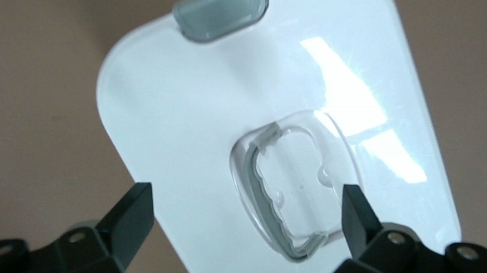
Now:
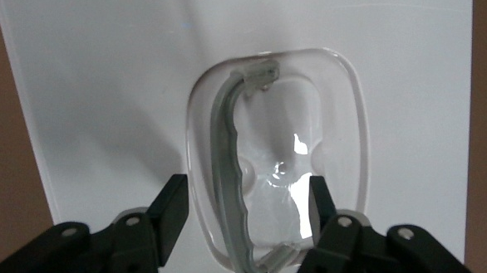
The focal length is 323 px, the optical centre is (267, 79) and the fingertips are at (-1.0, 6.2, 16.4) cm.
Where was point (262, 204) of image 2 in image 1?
[293, 212]
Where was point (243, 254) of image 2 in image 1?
[286, 246]
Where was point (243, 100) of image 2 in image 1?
[262, 155]
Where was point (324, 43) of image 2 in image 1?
[306, 105]
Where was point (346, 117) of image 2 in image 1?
[335, 145]
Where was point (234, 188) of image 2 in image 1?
[269, 209]
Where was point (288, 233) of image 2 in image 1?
[317, 225]
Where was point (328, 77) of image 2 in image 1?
[315, 123]
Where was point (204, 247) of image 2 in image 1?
[264, 244]
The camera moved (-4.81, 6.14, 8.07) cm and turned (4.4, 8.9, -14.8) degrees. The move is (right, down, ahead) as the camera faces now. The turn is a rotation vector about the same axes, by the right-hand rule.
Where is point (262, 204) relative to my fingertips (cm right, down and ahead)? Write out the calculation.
Same point in image 1: (293, 212)
Lens distortion: small
Without the rotation = (293, 212) rotated by (-4.4, -8.9, 14.8) degrees = (204, 239)
Disparity in x = 204 − 262 = -58 px
Pixels from centre = 204 − 267 = -63 px
Depth = (focal length × move right − pixels from centre × move ahead) / disparity = (323 × (-4.81) − (-63) × 8.07) / (-58) = (-1553.63 − (-508.41)) / (-58) = -1045.22 / (-58) = 18.0 cm
Right of the camera = (x − centre x) × depth / focal length = (262 − 267) × 18.0 / 323 = -0.3 cm
Down from the camera = (y − centre y) × depth / focal length = (204 − 79) × 18.0 / 323 = 7.0 cm
Offset = (right, down, depth) − fingertips = (-0.3, 7.0, 18.0) − (-1.0, 6.2, 16.4) = (0.7, 0.8, 1.6) cm
Between the fingers? maybe
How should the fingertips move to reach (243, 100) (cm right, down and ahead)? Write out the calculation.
Same point in image 1: (262, 155)
Lens distortion: small
Without the rotation = (262, 155) rotated by (-4.4, -8.9, 14.8) degrees = (188, 173)
Disparity in y = 173 − 100 = 73 px
Pixels from centre = 173 − 79 = 94 px
Depth = (focal length × move down − pixels from centre × move ahead) / disparity = (323 × 6.14 − 94 × 8.07) / 73 = (1983.22 − 758.58) / 73 = 1224.64 / 73 = 16.8 cm
Right of the camera = (x − centre x) × depth / focal length = (243 − 267) × 16.8 / 323 = -1.2 cm
Down from the camera = (y − centre y) × depth / focal length = (100 − 79) × 16.8 / 323 = 1.1 cm
Offset = (right, down, depth) − fingertips = (-1.2, 1.1, 16.8) − (-1.0, 6.2, 16.4) = (-0.2, -5.1, 0.4) cm
Between the fingers? no
